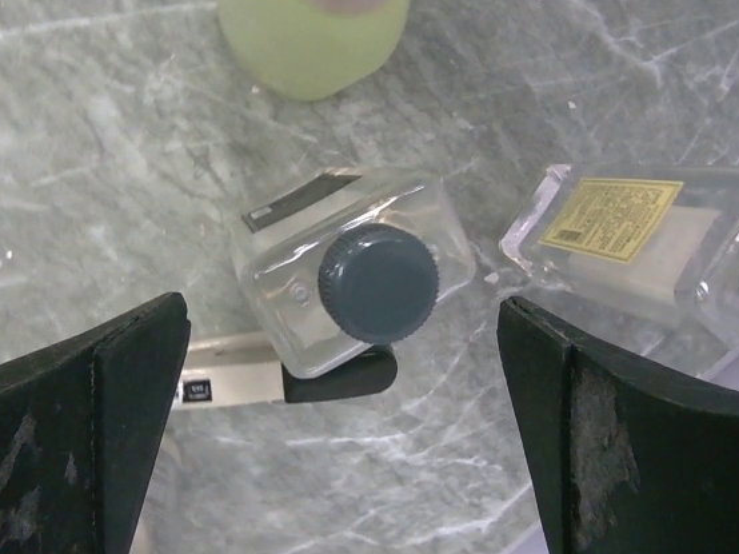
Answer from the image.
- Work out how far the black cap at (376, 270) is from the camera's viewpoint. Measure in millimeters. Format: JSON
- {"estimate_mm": 152}
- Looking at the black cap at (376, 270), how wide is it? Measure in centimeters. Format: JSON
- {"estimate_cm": 3.6}
